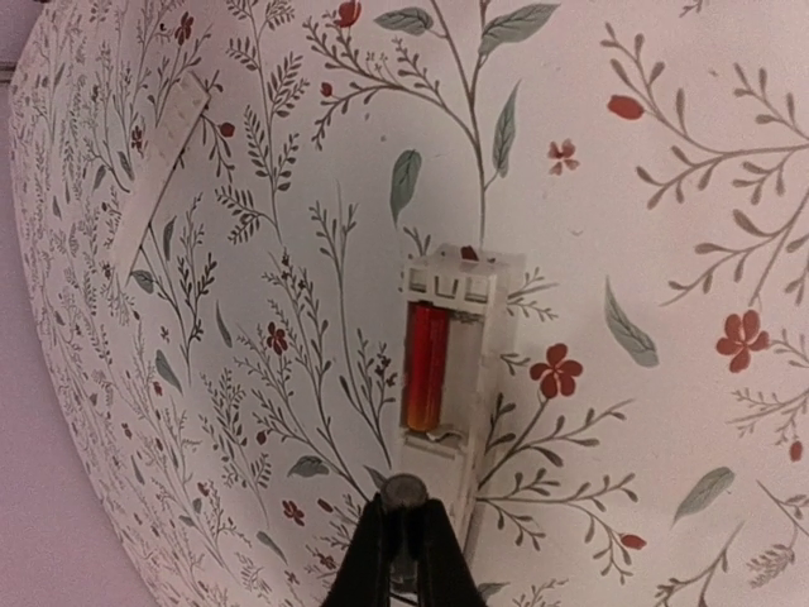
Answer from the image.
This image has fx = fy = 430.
- I'm curious how wide the red battery is. Use metres.
= 0.01
- camera to the red battery distance pls
Use metres.
= 0.13
